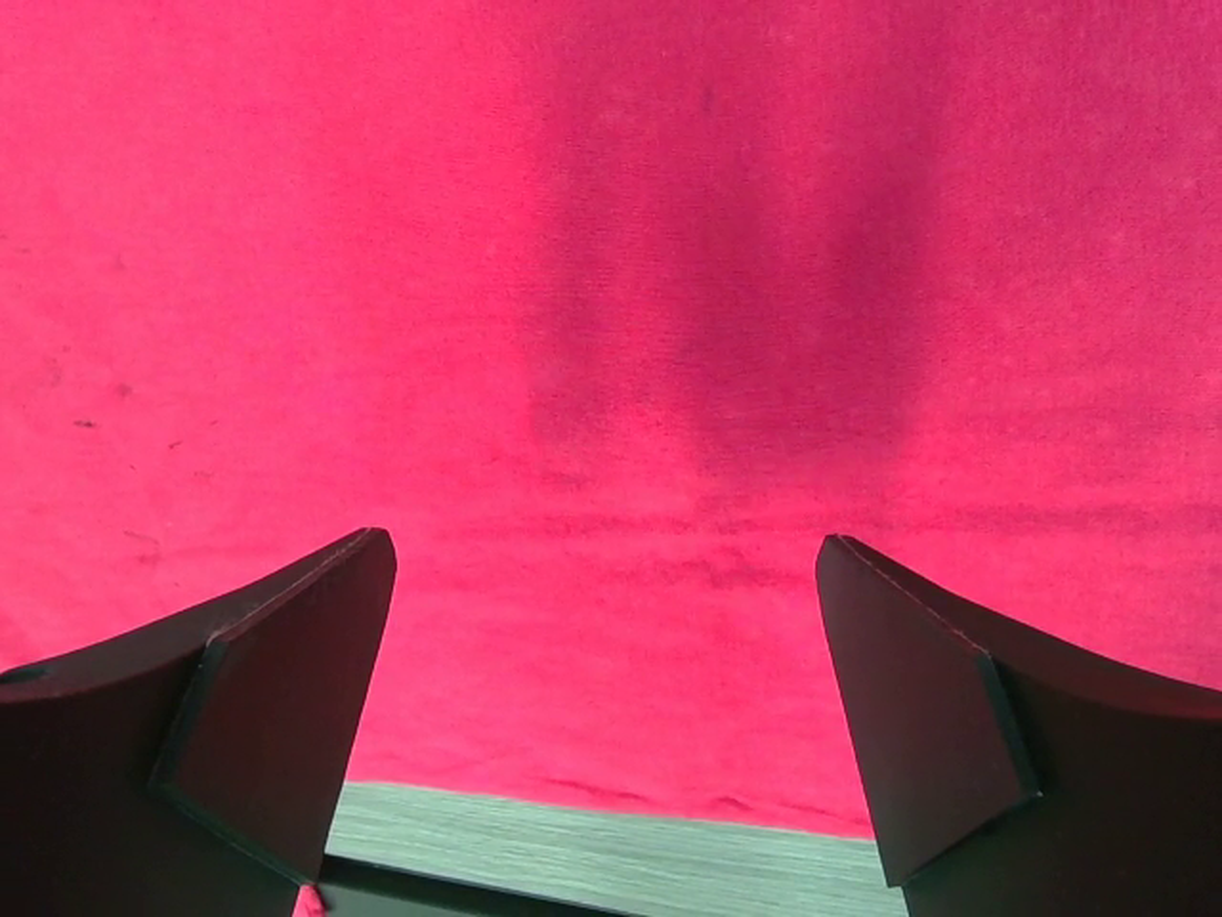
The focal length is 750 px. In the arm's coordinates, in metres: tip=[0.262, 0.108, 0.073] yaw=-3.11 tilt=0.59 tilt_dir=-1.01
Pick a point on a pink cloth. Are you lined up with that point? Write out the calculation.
Pink cloth: pixel (631, 287)
Where the gripper would land: (674, 448)
Offset right in the picture ~ -0.013 m
Offset up in the picture ~ 0.042 m
Picture right, in the arm's axes = (cos(yaw), sin(yaw)) = (cos(-3.11), sin(-3.11)) = (-1.000, -0.032)
Picture up, in the arm's axes = (-sin(yaw), cos(yaw)) = (0.032, -1.000)
Move = offset right * picture right + offset up * picture up = -0.013 * (-1.000, -0.032) + 0.042 * (0.032, -1.000) = (0.014, -0.042) m
New position = tip + move = (0.262, 0.108) + (0.014, -0.042) = (0.276, 0.066) m
Distance to move = sqrt(0.014**2 + (-0.042)**2) = 0.044 m
Lined up (within 0.02 m)? 0.044 >= 0.02, so no
